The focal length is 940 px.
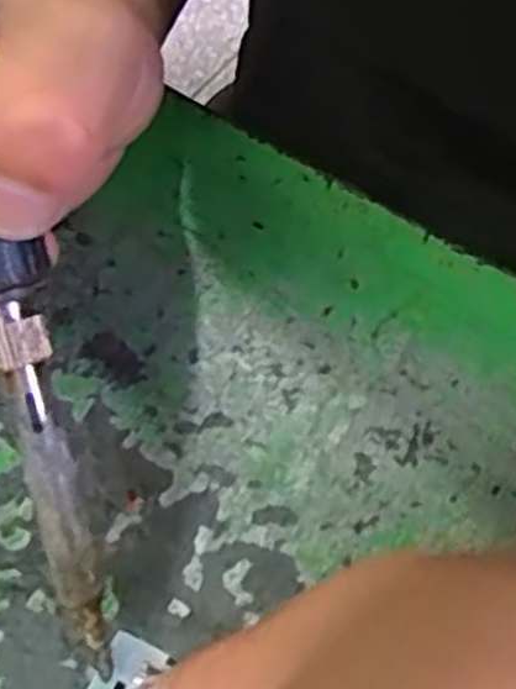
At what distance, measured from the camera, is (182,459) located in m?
0.208

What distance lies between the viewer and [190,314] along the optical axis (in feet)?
0.735

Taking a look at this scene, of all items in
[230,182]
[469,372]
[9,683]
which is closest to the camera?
[9,683]

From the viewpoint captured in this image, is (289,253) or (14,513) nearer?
(14,513)

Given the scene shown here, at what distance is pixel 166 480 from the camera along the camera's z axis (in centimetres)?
20.6

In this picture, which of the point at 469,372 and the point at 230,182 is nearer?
the point at 469,372

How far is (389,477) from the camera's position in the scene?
0.202 meters

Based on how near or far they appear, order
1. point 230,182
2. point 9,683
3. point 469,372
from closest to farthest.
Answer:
point 9,683
point 469,372
point 230,182

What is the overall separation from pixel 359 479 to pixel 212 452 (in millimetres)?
32

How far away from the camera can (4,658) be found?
7.50 inches

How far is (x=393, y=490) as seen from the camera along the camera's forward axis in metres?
0.201

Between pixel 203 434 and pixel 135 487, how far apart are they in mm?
18

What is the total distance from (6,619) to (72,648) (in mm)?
14

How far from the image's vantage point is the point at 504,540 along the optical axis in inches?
7.69

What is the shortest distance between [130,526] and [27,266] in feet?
0.210

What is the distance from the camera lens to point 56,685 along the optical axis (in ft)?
0.617

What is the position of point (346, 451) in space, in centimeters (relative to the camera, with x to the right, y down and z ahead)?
(1.9, 2.2, 20.5)

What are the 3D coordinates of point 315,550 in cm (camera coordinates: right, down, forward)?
(1.2, 4.0, 19.7)

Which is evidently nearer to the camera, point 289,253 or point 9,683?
point 9,683

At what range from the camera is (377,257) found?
0.229 metres

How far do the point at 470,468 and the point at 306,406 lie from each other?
37 mm

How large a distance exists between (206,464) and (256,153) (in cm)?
8.6

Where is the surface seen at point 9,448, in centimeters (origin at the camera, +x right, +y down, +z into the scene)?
(-5.4, 2.2, 21.1)
